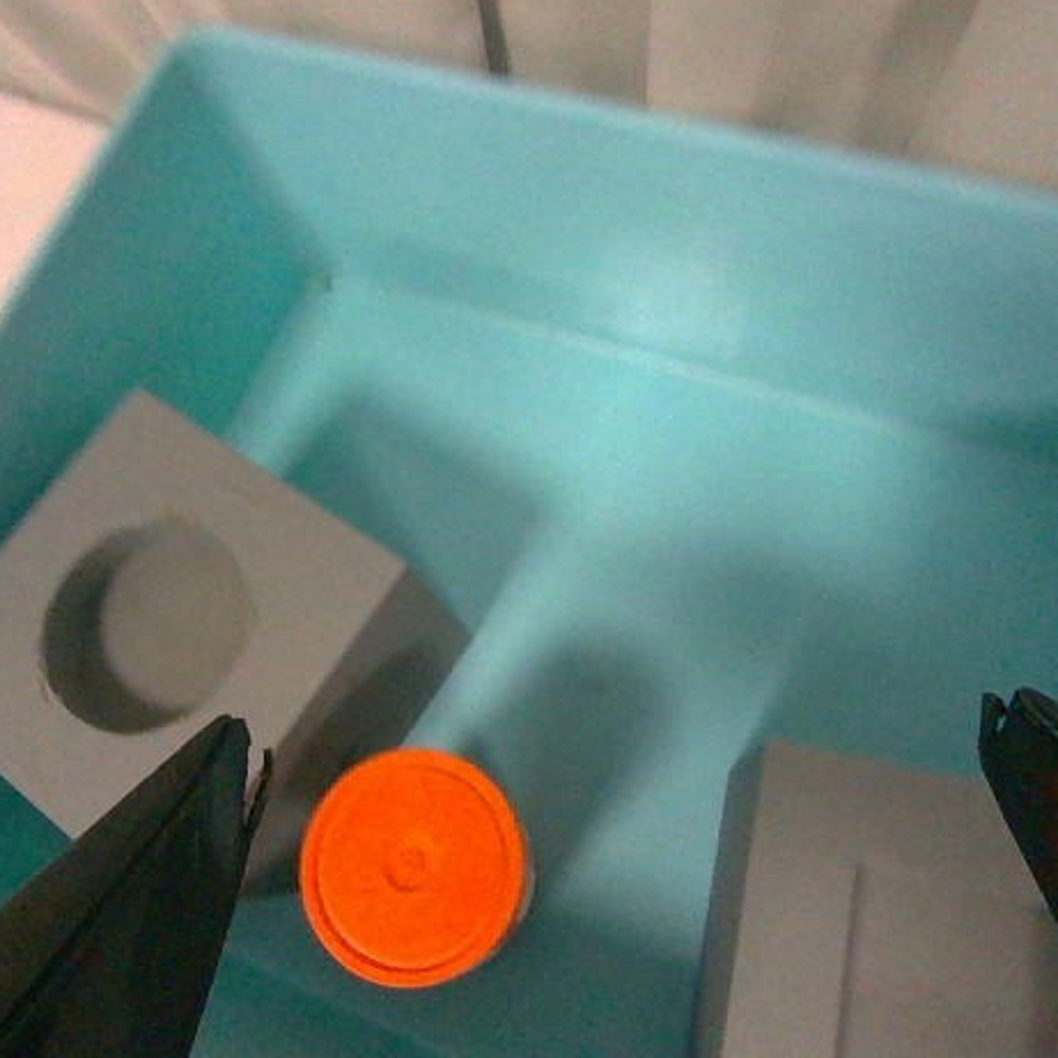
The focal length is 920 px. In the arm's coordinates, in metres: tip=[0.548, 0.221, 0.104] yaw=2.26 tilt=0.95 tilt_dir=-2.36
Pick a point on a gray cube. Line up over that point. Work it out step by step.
Gray cube: pixel (173, 588)
Going straight down, the gripper lands at: (610, 846)
Gap right in the picture ~ -0.104 m
Gap up in the picture ~ 0.055 m
Picture right, in the arm's axes = (cos(yaw), sin(yaw)) = (cos(2.26), sin(2.26)) = (-0.636, 0.772)
Picture up, in the arm's axes = (-sin(yaw), cos(yaw)) = (-0.772, -0.636)
Move = gap right * picture right + gap up * picture up = -0.104 * (-0.636, 0.772) + 0.055 * (-0.772, -0.636) = (0.024, -0.115) m
New position = tip + move = (0.548, 0.221) + (0.024, -0.115) = (0.572, 0.106) m
Length of the move = sqrt(0.024**2 + (-0.115)**2) = 0.117 m
Lined up before the move (within 0.02 m)? 0.117 >= 0.02, so no
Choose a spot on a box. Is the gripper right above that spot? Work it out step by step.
Box: pixel (760, 437)
Going straight down, the gripper lands at: (610, 846)
Gap right in the picture ~ 0.053 m
Gap up in the picture ~ 0.125 m
Picture right, in the arm's axes = (cos(yaw), sin(yaw)) = (cos(2.26), sin(2.26)) = (-0.636, 0.772)
Picture up, in the arm's axes = (-sin(yaw), cos(yaw)) = (-0.772, -0.636)
Move = gap right * picture right + gap up * picture up = 0.053 * (-0.636, 0.772) + 0.125 * (-0.772, -0.636) = (-0.130, -0.039) m
New position = tip + move = (0.548, 0.221) + (-0.130, -0.039) = (0.418, 0.182) m
Length of the move = sqrt((-0.130)**2 + (-0.039)**2) = 0.136 m
Lined up (within 0.02 m)? 0.136 >= 0.02, so no
